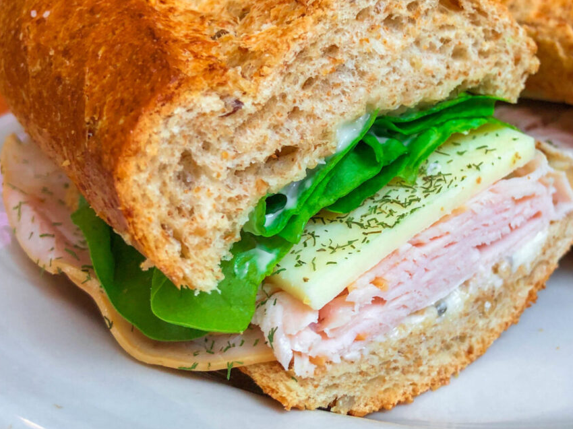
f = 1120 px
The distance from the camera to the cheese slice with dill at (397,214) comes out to 24.4 centimeters.
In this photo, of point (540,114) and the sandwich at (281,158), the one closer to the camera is the sandwich at (281,158).
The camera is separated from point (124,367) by 22.2 centimeters.
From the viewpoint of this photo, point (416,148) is 25.1 centimeters away.
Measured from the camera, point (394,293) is 24.3 centimeters away.
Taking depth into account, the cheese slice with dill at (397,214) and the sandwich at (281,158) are 3.0 centimeters apart.
